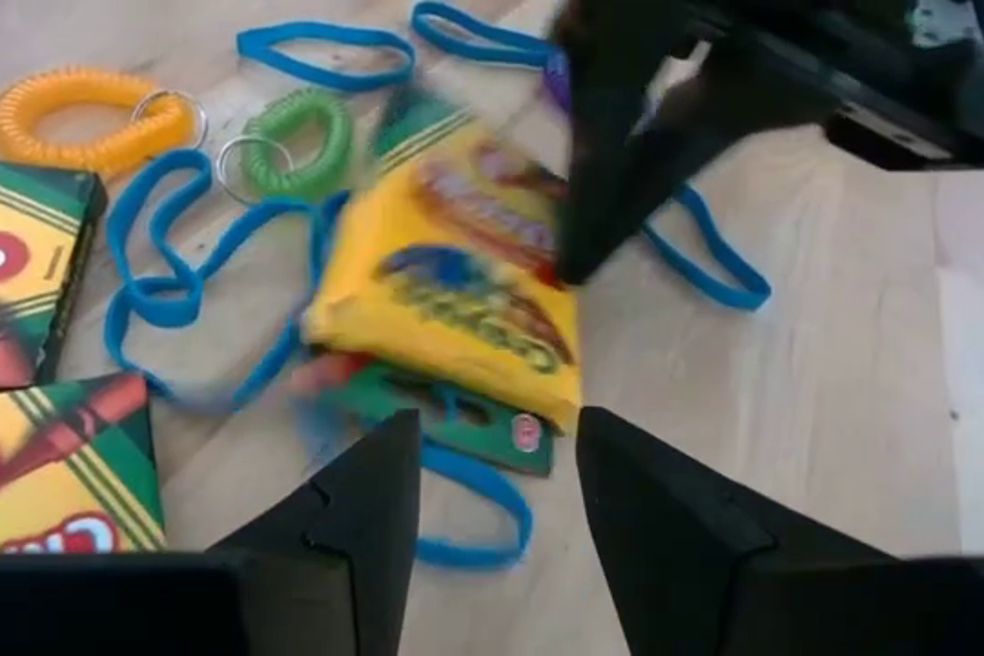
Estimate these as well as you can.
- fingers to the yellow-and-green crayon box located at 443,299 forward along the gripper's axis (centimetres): 5.8
